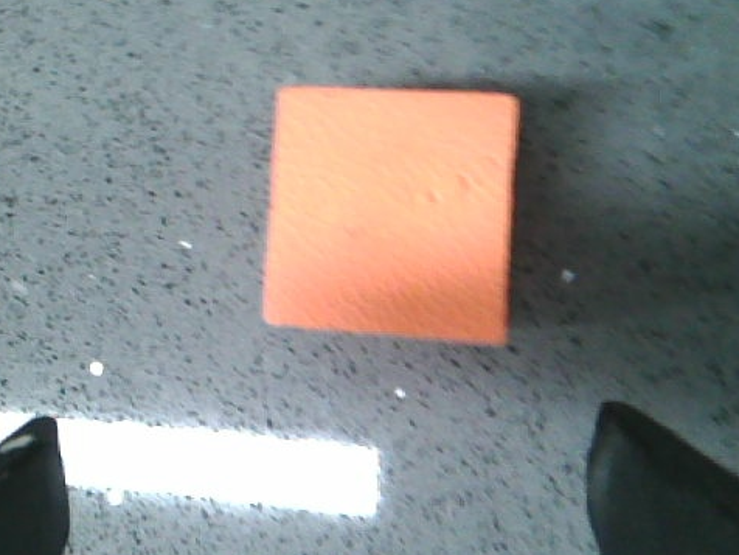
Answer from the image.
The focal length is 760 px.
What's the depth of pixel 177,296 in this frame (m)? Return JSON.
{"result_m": 0.258}
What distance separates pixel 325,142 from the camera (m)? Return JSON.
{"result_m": 0.193}
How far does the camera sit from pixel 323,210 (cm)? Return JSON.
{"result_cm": 19.3}
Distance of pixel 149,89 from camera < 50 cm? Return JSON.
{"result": true}
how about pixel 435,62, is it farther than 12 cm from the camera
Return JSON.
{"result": true}
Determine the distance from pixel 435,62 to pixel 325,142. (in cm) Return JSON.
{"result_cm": 7.6}
